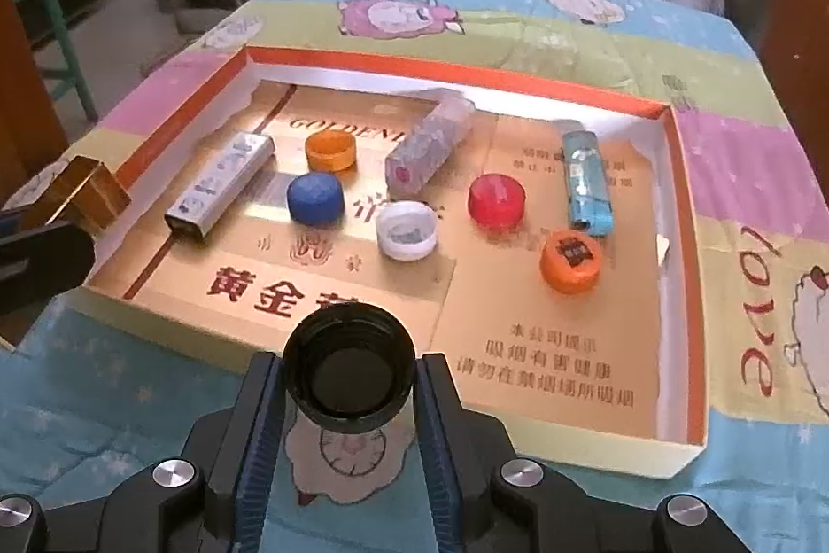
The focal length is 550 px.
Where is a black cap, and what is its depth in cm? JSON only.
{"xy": [345, 365], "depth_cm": 12.4}
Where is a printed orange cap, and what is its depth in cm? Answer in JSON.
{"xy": [572, 261], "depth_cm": 23.4}
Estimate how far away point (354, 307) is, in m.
0.126
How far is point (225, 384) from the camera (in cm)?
22.2
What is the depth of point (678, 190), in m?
0.251
